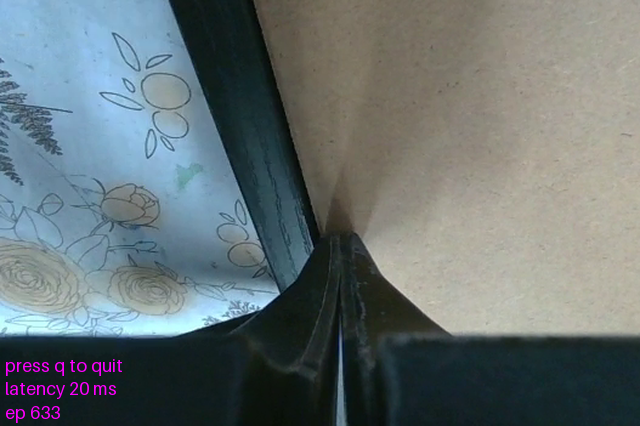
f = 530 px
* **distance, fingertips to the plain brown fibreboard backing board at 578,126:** 6.9 centimetres
